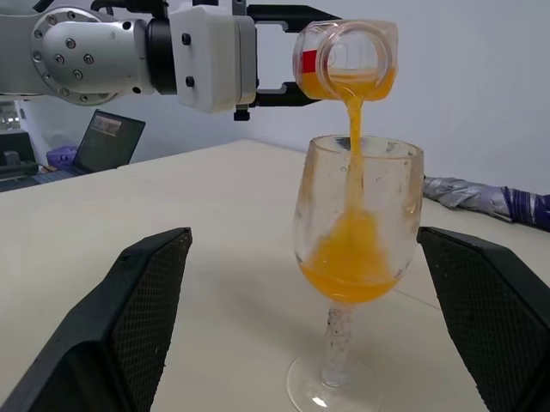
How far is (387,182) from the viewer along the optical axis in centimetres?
16.2

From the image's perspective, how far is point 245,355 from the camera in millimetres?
263

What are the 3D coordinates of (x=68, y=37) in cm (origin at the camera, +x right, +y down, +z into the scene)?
(-12.5, -10.5, 20.9)

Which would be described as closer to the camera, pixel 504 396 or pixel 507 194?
pixel 504 396

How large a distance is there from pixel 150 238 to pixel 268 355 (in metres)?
0.210

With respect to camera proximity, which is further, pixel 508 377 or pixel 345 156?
pixel 345 156

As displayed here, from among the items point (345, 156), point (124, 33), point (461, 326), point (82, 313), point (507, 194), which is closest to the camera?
point (82, 313)

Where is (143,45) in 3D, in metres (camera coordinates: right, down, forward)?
(-0.081, -0.103, 0.218)

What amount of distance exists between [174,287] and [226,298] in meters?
0.249

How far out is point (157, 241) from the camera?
0.083 metres

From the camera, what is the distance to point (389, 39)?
5.45 inches

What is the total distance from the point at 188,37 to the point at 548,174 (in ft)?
2.076

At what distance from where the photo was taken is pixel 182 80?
189 mm

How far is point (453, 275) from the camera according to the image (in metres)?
0.084

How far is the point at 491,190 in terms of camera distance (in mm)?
516

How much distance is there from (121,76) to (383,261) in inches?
7.76

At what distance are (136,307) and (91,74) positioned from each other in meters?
0.206

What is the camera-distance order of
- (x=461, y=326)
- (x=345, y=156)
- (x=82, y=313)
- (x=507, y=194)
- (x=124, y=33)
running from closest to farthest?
(x=82, y=313) → (x=461, y=326) → (x=345, y=156) → (x=124, y=33) → (x=507, y=194)

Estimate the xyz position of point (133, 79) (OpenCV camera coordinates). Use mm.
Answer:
(-89, -83, 222)

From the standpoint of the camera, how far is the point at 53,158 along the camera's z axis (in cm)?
104.1

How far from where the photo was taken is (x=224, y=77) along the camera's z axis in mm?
179

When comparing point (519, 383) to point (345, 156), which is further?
point (345, 156)
